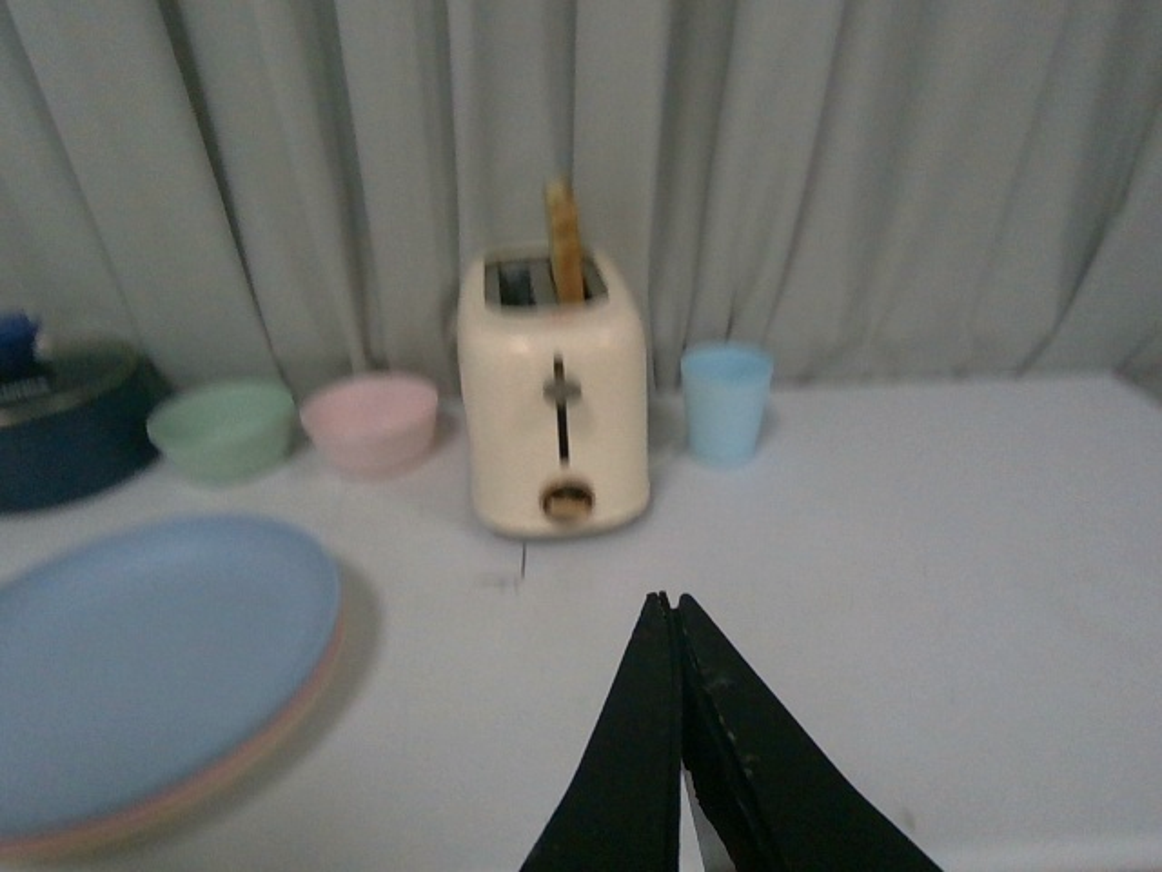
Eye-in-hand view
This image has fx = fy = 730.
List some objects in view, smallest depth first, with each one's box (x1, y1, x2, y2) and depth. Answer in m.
- blue plate: [0, 516, 341, 848]; 0.433 m
- cream toaster: [458, 247, 650, 538]; 0.443 m
- bread slice: [545, 178, 585, 305]; 0.487 m
- light blue cup: [681, 342, 773, 467]; 0.566 m
- green bowl: [147, 380, 296, 483]; 0.675 m
- pink bowl: [300, 372, 438, 478]; 0.679 m

